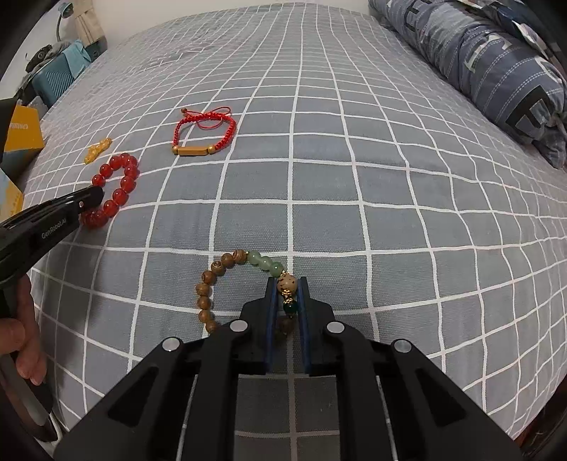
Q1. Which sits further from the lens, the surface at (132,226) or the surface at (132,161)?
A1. The surface at (132,161)

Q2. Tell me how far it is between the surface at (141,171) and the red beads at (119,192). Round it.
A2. 0.03 meters

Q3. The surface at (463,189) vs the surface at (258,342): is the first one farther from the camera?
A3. Yes

